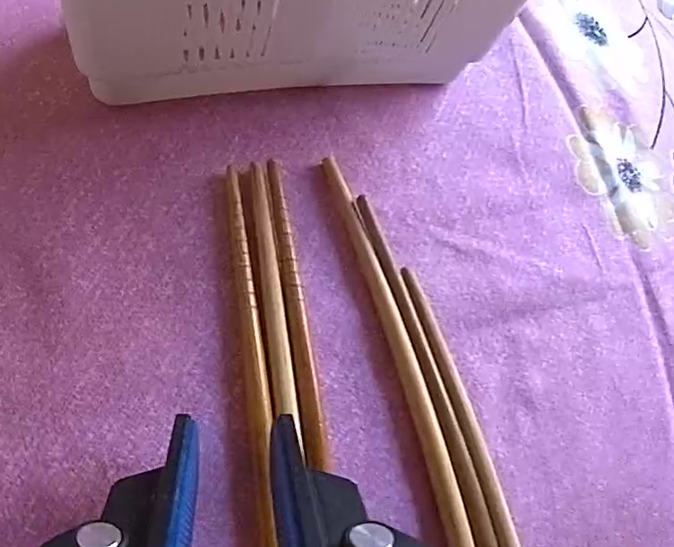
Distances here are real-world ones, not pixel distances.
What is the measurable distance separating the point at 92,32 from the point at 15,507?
0.12 metres

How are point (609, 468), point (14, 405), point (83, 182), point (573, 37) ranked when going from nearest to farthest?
point (14, 405), point (83, 182), point (609, 468), point (573, 37)

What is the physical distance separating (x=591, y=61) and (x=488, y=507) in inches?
7.96

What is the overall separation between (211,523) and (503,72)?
19.3 centimetres

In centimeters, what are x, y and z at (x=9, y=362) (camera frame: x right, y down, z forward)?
(-8.5, 2.3, 12.5)

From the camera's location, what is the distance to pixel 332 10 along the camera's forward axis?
0.14m

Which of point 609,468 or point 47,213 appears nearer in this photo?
point 47,213

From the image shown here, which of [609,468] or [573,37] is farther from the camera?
[573,37]

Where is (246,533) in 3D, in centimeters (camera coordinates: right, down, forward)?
(-2.1, 6.7, 13.0)

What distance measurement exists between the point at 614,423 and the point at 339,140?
136 millimetres

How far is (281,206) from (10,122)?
0.295ft

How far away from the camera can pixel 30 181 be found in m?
0.14

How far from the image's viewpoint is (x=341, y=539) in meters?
0.08

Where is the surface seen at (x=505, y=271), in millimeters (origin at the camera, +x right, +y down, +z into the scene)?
(56, -1, 176)

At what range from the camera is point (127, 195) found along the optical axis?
0.489 ft

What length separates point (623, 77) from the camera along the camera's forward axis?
236 millimetres

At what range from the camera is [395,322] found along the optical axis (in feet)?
0.51

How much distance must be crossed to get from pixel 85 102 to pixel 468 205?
128 millimetres

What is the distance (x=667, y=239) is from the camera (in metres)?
0.21

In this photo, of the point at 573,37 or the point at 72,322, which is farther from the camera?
the point at 573,37

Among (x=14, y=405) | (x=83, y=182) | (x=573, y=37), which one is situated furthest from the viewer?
(x=573, y=37)

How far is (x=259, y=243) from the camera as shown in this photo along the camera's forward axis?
0.503 ft

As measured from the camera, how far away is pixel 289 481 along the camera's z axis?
0.304ft
